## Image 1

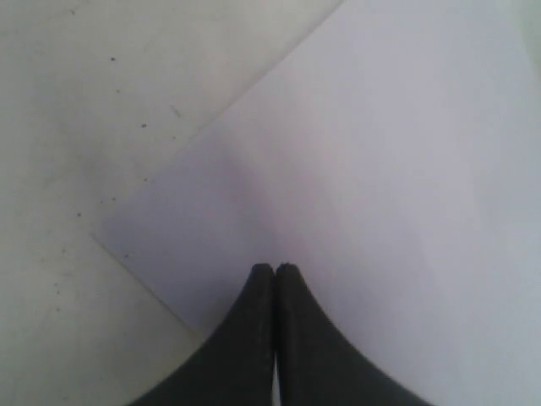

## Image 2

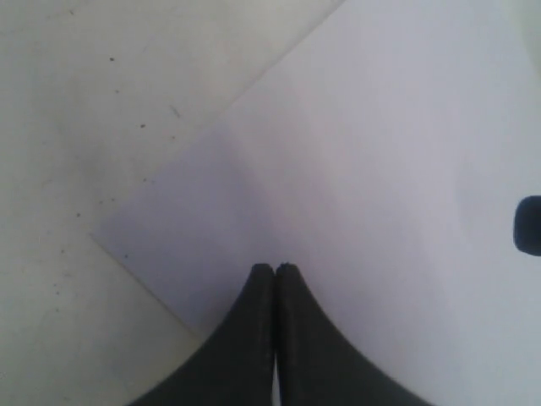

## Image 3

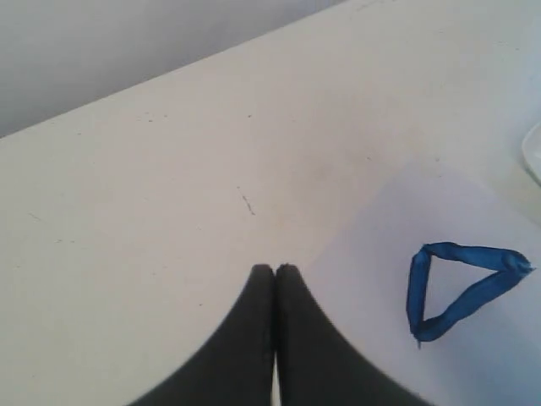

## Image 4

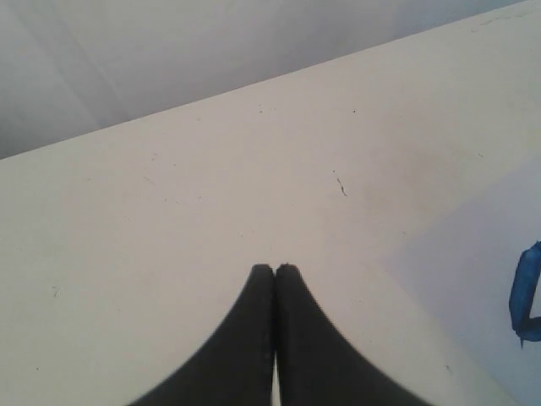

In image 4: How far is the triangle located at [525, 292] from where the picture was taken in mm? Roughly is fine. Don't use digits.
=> Three hundred twenty-nine millimetres.
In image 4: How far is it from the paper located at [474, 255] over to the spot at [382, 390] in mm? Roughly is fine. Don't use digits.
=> Three hundred fifty-two millimetres.
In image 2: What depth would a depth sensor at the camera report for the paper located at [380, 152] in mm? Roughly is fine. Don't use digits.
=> One hundred seventy-six millimetres.
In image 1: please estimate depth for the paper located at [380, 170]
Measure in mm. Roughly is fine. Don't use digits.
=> One hundred seventy-five millimetres.
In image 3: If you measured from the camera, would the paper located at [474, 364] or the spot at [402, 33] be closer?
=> The paper located at [474, 364].
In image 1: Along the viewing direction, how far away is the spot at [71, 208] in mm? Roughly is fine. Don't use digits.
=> One hundred seventeen millimetres.
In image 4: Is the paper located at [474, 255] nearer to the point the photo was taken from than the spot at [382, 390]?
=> No.
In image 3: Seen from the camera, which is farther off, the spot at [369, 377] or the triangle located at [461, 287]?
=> The triangle located at [461, 287].
